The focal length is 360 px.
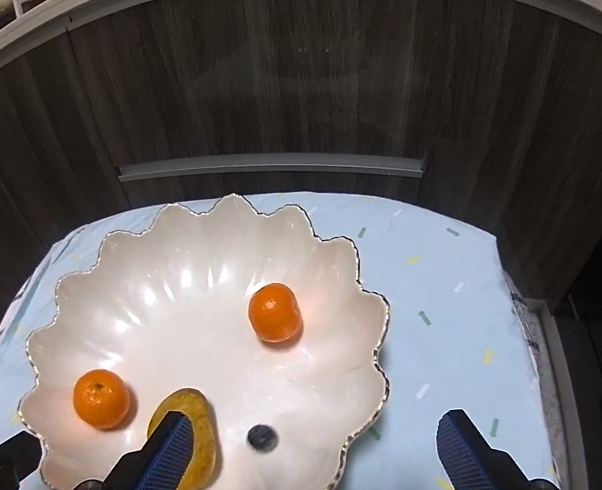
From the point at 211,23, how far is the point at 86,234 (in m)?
0.350

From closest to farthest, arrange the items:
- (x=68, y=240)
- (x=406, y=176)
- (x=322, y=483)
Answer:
(x=322, y=483) < (x=68, y=240) < (x=406, y=176)

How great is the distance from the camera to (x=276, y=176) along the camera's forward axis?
2.122 feet

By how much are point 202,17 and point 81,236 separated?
1.171 feet

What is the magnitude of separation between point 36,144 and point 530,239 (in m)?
1.070

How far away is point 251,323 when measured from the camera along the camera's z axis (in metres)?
0.275

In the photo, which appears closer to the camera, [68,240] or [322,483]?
[322,483]

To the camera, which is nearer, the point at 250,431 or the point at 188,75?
the point at 250,431

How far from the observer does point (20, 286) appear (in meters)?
0.765

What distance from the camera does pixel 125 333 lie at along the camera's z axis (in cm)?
29.9

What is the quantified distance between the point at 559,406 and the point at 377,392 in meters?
0.770

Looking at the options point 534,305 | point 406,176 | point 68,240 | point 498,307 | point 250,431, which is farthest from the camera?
point 534,305

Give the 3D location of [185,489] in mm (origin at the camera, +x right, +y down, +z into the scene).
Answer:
(-76, 150, 183)

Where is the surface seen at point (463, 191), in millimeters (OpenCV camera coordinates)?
(291, -107, 614)

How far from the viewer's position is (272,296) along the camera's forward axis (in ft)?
0.889

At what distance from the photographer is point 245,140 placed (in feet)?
1.999

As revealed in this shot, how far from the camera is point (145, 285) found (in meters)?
0.321

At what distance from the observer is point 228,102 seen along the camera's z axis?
56.0 centimetres

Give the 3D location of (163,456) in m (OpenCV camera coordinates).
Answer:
(-0.038, 0.054, 0.080)

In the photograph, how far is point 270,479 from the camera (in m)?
0.200

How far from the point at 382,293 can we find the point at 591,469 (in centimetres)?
64.8

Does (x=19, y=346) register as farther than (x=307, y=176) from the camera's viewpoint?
No

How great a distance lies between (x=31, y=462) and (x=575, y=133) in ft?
2.463
